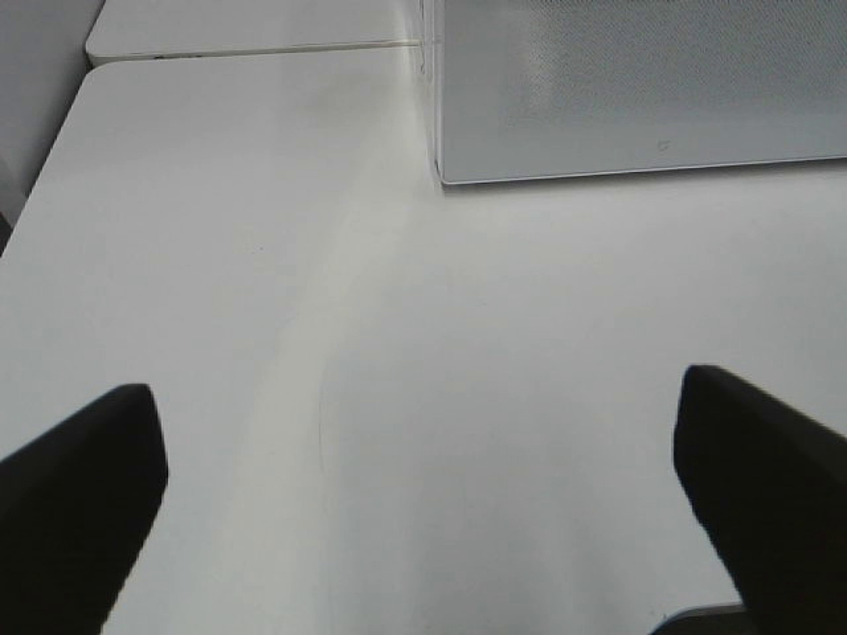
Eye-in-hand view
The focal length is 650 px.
the microwave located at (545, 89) distance along gripper axis (inches) = 15.0
claw alignment to the microwave (inches) = right by 3.7, up by 1.6
